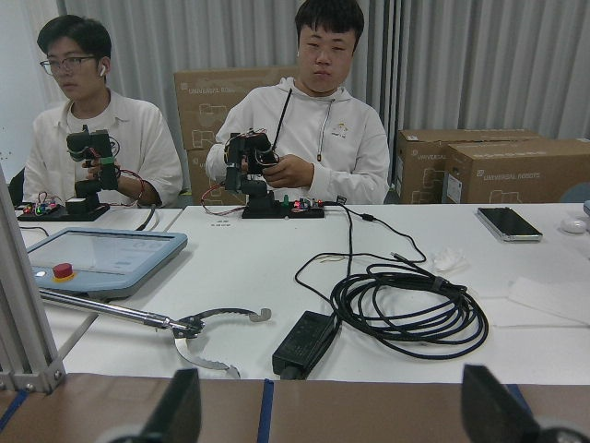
Distance from camera: which is greater, the point at x=529, y=145 or the point at x=560, y=417? Answer in a sentence.

My answer is the point at x=529, y=145.

What's the depth of the point at x=519, y=89 in this frame in m? Tell me briefly.

Approximately 3.10 m.

camera distance: the point at x=49, y=398 less than the point at x=277, y=115? Write 1 for yes and 0 for no.

1

Which is closer to the camera if you compare the point at x=142, y=73 and the point at x=208, y=421? Answer in a sentence.

The point at x=208, y=421 is the nearer one.

Distance of the point at x=49, y=398 relative to the point at x=208, y=421 in m? Tell me briefly.

roughly 0.16 m

